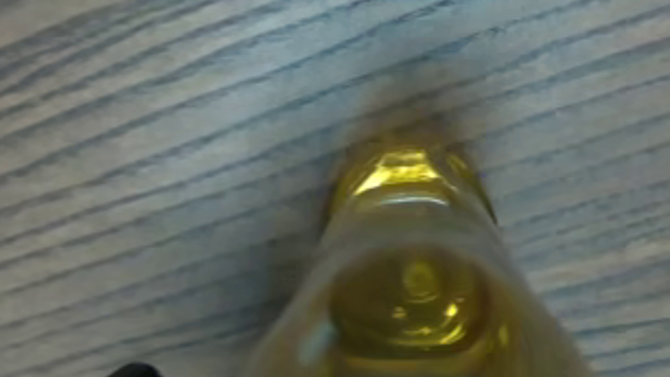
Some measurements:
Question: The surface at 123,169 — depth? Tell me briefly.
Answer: Its depth is about 20.1 centimeters.

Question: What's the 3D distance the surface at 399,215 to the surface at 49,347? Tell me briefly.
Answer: I'd say 10.7 centimeters.

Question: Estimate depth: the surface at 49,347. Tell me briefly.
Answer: It's 21.3 centimeters away.

